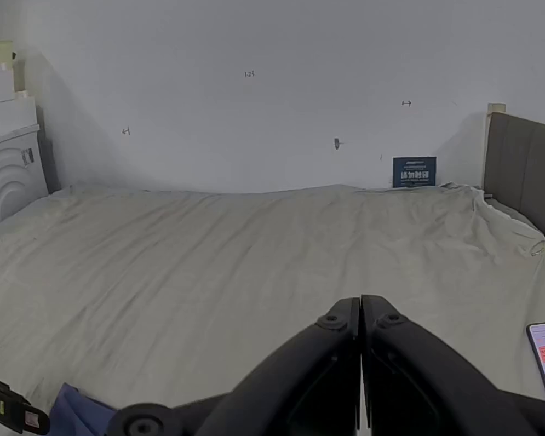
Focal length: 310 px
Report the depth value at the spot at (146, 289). Its depth is about 683 mm.
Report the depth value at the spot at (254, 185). Its depth is about 1302 mm.
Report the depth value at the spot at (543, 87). Its depth is about 833 mm.
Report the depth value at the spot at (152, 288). Its depth is about 684 mm.
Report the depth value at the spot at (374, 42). Its depth is about 963 mm.
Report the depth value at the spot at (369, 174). Its depth is about 1172 mm.
